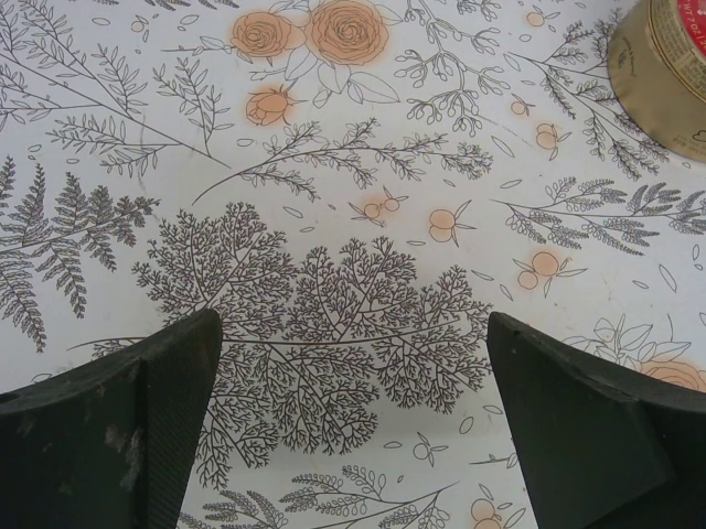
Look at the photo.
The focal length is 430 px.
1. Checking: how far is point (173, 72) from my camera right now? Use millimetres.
196 millimeters
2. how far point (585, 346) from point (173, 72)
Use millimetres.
216 millimeters
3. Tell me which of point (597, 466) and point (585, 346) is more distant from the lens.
Point (585, 346)
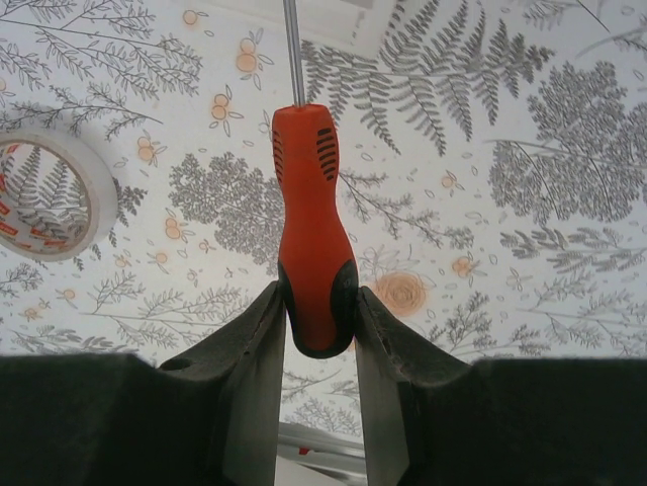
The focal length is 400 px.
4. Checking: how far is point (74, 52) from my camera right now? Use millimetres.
259 millimeters
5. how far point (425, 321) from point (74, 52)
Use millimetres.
314 millimeters
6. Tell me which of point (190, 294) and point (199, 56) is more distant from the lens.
Point (190, 294)
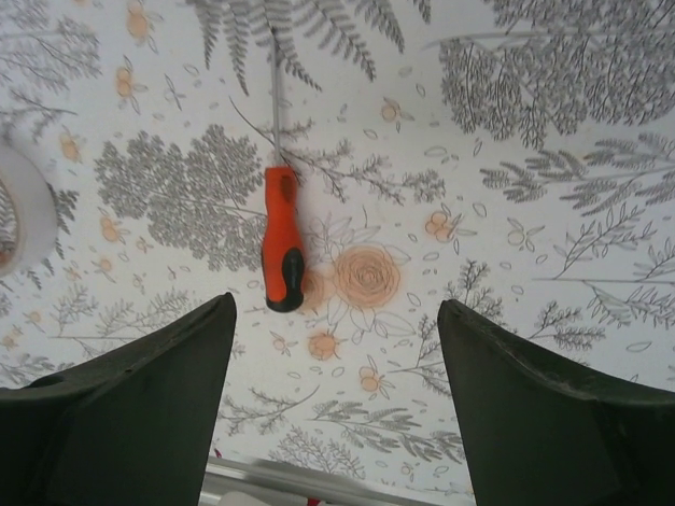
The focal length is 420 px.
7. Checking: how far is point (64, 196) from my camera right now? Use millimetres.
291 millimeters
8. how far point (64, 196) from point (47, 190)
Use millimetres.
12 millimeters
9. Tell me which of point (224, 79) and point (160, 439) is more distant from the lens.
Point (224, 79)
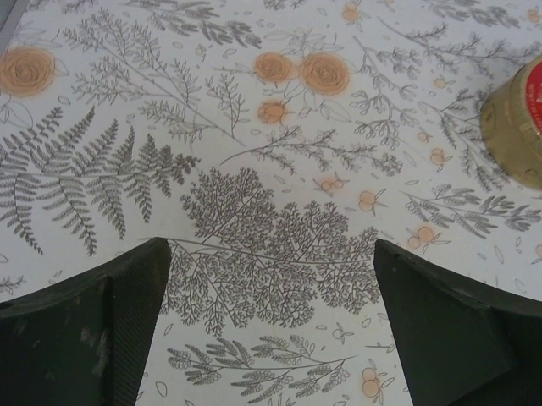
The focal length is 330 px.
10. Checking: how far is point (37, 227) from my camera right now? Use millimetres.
205 millimeters
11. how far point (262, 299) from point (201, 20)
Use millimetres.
217 millimeters
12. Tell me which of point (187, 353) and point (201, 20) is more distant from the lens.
Point (201, 20)
